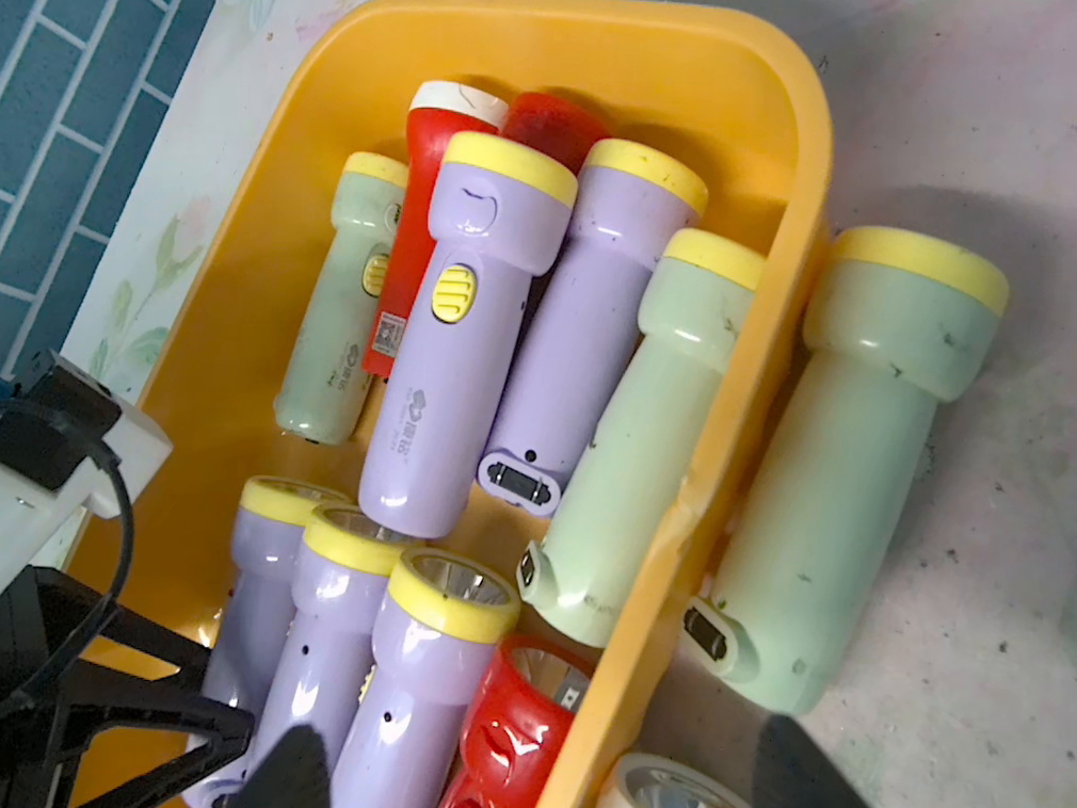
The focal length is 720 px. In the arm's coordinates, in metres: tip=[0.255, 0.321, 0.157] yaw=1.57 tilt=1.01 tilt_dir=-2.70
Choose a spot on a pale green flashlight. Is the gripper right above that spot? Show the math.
Pale green flashlight: pixel (850, 451)
Going straight down, the gripper lands at: (810, 712)
Gap right in the picture ≈ 0.028 m
Gap up in the picture ≈ 0.058 m
Picture right, in the arm's axes = (cos(yaw), sin(yaw)) = (cos(1.57), sin(1.57)) = (0.001, 1.000)
Picture up, in the arm's axes = (-sin(yaw), cos(yaw)) = (-1.000, 0.001)
Move = gap right × picture right + gap up × picture up = 0.028 × (0.001, 1.000) + 0.058 × (-1.000, 0.001) = (-0.058, 0.028) m
Target = tip + move = (0.255, 0.321) + (-0.058, 0.028) = (0.197, 0.349) m
Length of the move = √((-0.058)² + 0.028²) = 0.064 m
Lined up (within 0.02 m)? 0.064 ≥ 0.02, so no
